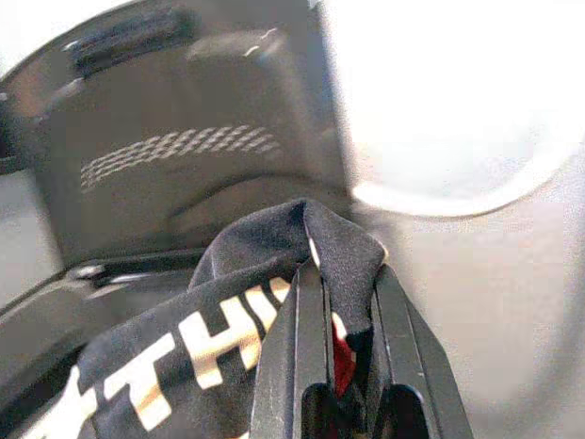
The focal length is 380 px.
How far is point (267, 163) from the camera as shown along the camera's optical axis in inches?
16.25

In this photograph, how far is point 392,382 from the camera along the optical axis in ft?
0.229

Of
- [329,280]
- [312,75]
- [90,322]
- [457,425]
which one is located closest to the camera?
[457,425]

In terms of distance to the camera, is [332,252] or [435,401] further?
[332,252]

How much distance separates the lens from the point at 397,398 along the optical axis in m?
0.070

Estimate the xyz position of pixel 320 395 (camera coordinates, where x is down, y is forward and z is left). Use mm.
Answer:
(32, 69, -5)

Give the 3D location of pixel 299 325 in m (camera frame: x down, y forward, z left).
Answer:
(0.021, 0.078, -0.001)

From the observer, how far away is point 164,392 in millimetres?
93

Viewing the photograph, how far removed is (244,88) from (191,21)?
0.273 feet

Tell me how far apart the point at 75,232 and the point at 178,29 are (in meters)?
0.312

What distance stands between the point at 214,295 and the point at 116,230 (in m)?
0.460

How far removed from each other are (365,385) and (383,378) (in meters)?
0.011

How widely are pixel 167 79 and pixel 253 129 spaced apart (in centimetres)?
10.9

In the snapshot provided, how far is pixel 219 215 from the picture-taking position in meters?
0.461

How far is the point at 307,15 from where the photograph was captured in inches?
13.53

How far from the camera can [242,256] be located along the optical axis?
0.384ft

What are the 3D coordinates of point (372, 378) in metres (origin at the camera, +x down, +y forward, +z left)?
(0.031, 0.076, -0.016)

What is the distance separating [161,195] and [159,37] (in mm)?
182

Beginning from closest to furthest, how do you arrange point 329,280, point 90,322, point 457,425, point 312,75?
1. point 457,425
2. point 329,280
3. point 312,75
4. point 90,322

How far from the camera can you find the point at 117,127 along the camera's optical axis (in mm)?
448

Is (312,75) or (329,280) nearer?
(329,280)

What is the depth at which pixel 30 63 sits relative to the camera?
0.454 meters

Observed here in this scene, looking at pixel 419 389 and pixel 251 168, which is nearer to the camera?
pixel 419 389
